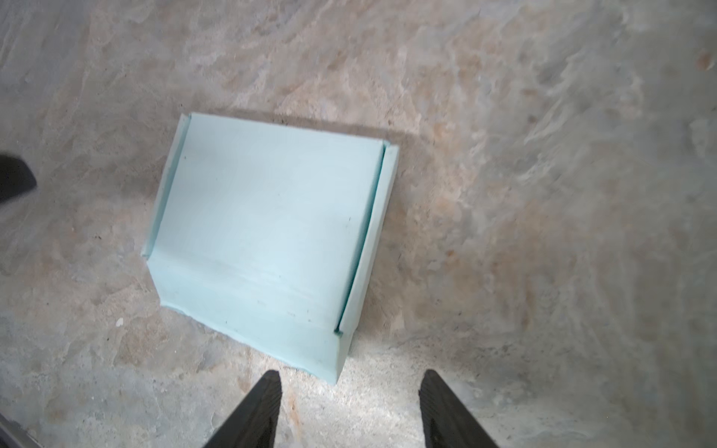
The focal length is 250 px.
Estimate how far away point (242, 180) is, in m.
0.163
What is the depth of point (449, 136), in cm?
17.3
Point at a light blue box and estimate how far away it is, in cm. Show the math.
Location: (272, 201)
Opposite edges: (236, 339), (291, 127)
Size in pixels = √((291 − 236)² + (339 − 127)²) = 219 px
Real size ≈ 13.5 cm
Distance = focal length × real size ÷ size in pixels = 250 × 13.5 ÷ 219 = 15.4 cm
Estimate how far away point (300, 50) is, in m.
0.213
